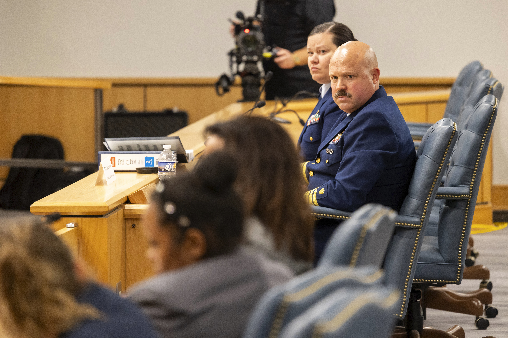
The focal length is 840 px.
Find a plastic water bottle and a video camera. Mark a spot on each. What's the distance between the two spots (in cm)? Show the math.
Plastic water bottle: at (166, 164), depth ≈ 284.4 cm
Video camera: at (246, 57), depth ≈ 417.1 cm
Offset across the image ≈ 59.7 cm
Depth offset = 417.1 - 284.4 = 132.7 cm
Straight-line distance = √(offset across the image² + depth offset²) = √(59.7² + 132.7²) = 145.5 cm
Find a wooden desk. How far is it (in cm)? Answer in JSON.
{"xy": [126, 225], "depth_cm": 267.6}
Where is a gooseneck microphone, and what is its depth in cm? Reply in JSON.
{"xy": [285, 104], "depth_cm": 366.5}
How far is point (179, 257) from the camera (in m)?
1.859
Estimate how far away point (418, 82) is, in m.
5.557
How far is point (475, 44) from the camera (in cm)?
549.6
